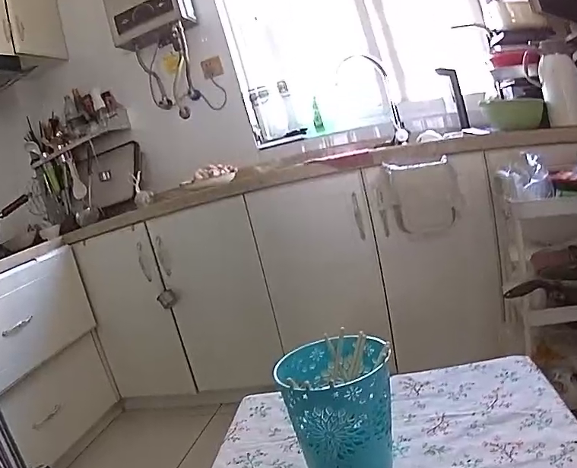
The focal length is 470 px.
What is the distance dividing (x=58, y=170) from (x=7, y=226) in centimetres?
36.3

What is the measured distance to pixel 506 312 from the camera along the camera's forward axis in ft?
4.26

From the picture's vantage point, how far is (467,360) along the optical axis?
137.7cm

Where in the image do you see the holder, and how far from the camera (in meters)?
[342, 422], 0.438 meters

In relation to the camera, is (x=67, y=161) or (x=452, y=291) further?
(x=67, y=161)

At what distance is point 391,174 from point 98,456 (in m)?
1.35

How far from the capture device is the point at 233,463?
57.6cm

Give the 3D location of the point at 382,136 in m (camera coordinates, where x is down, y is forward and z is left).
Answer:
(-0.411, 1.873, -0.383)

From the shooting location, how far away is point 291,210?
1.43 meters

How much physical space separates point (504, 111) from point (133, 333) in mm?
1483

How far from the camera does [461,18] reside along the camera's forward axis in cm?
173.0

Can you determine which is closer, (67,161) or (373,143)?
(373,143)

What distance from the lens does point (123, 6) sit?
178.4cm

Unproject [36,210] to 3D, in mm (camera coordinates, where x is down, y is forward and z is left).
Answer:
(-172, 2077, 1225)

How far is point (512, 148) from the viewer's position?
4.041 ft

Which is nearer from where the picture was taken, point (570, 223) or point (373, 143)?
point (570, 223)

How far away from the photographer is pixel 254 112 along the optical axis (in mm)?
1972

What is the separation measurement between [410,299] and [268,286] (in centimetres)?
44.9
